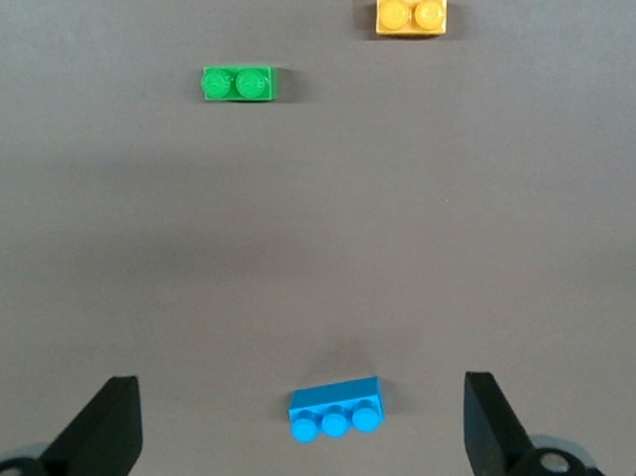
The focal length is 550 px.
lateral gap from the fingertips to the yellow block: 0.065 m right
the blue brick at pixel x=337, y=407 in-plane gripper correction: 0.007 m right / 0.205 m down
remaining gripper advance to the blue brick at pixel x=337, y=407: 0.373 m
offset from gripper axis to the green brick at pixel x=226, y=82: 0.091 m left / 0.118 m up
Wrist image vertical direction from the gripper's centerline for the yellow block: Up
